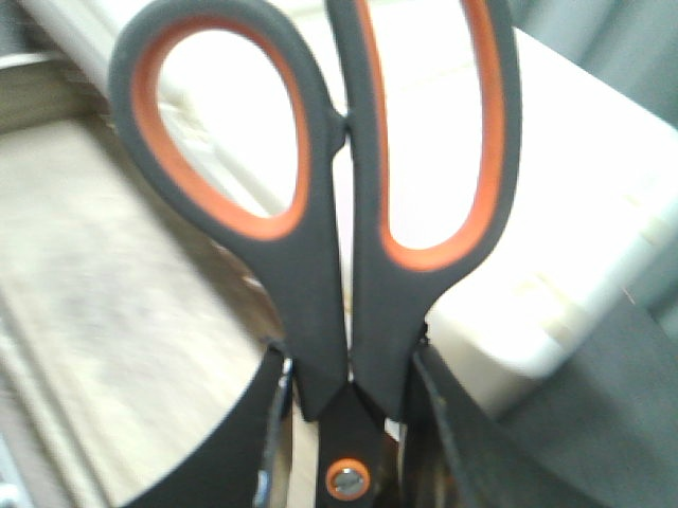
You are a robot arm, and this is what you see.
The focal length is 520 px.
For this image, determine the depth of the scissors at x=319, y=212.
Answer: Approx. 0.100 m
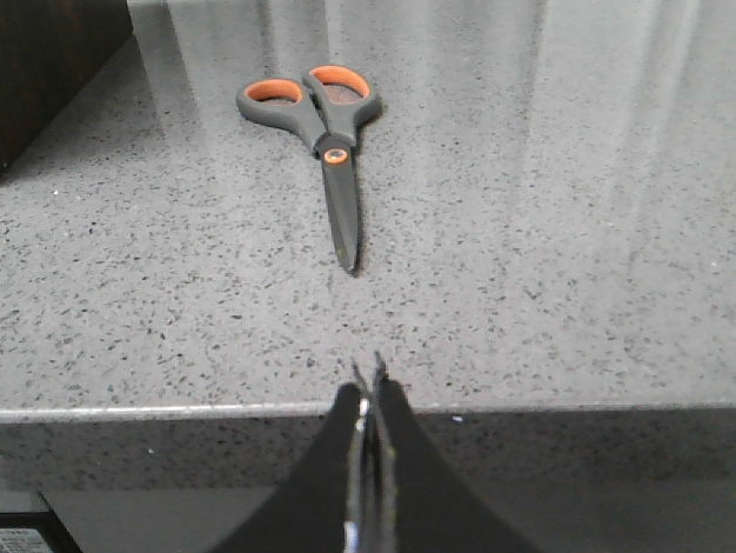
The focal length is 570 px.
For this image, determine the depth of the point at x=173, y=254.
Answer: Approx. 0.230 m
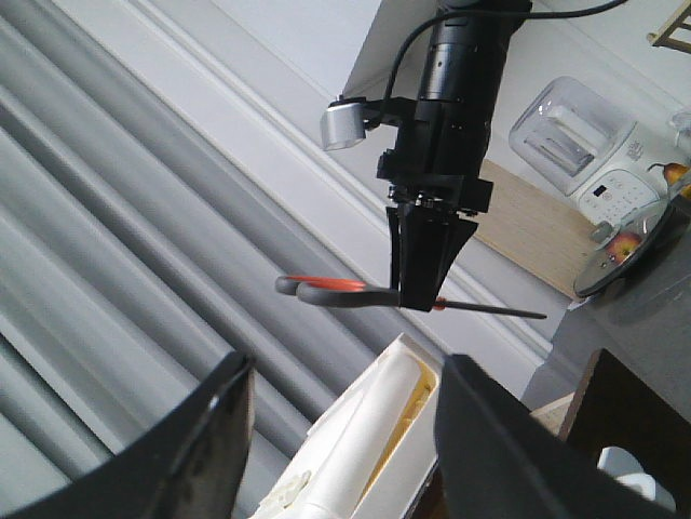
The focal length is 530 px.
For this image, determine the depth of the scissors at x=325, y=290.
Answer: Approx. 0.298 m
